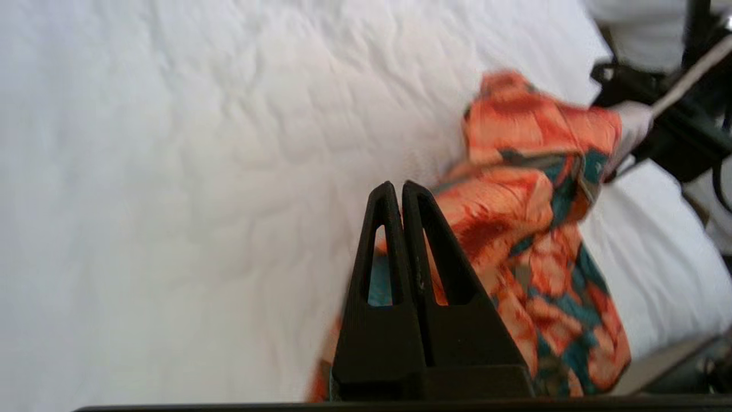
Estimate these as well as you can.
Operator: From the viewpoint of this shot, is the spot at (59, 263) under 30 cm away?
Robot: No
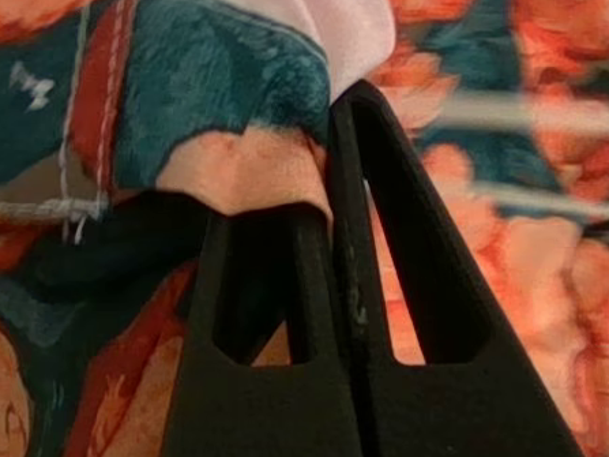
Operator: From the viewpoint of this shot, is the spot at (537, 184) under 20 cm away?
Robot: No
